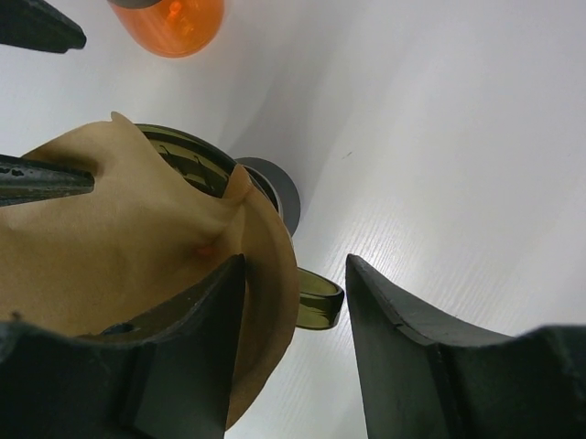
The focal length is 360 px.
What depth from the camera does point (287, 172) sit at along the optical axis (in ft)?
1.048

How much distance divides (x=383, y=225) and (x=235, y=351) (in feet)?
0.732

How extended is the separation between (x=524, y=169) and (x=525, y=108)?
0.052 meters

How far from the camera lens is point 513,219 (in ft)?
1.032

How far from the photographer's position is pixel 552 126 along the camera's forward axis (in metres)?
0.305

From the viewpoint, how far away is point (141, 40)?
0.295 m

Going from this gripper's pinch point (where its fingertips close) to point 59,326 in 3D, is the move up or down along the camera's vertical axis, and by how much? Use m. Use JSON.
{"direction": "down", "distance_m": 0.023}

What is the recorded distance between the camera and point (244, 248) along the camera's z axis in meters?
0.139

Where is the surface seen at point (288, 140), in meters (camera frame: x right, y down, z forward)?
(-0.007, -0.072, 0.317)

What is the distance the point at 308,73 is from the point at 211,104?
0.090 m

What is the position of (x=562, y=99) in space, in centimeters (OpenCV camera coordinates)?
(22.7, -10.5, 30.2)

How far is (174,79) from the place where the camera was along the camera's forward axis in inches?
12.44

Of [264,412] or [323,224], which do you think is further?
[264,412]

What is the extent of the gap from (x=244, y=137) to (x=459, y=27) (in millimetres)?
205

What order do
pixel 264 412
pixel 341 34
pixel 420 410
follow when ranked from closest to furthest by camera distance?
1. pixel 420 410
2. pixel 341 34
3. pixel 264 412

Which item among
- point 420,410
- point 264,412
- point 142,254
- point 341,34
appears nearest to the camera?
point 420,410

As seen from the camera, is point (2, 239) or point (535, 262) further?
point (535, 262)

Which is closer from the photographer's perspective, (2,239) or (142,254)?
(2,239)

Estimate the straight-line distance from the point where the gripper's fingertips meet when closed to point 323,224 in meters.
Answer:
0.176

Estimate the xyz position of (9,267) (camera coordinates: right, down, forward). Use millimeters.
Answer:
(-100, 16, 123)

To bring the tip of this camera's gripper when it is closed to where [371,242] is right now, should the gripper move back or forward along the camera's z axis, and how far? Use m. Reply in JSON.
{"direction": "forward", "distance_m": 0.173}

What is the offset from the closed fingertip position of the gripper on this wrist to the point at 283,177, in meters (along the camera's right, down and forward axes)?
(-0.011, -0.055, 0.164)

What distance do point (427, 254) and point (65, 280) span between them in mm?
278

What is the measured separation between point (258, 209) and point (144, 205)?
0.044m

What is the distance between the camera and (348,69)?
12.12 inches

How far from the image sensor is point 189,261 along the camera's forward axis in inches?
6.02

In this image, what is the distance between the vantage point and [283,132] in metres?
0.316
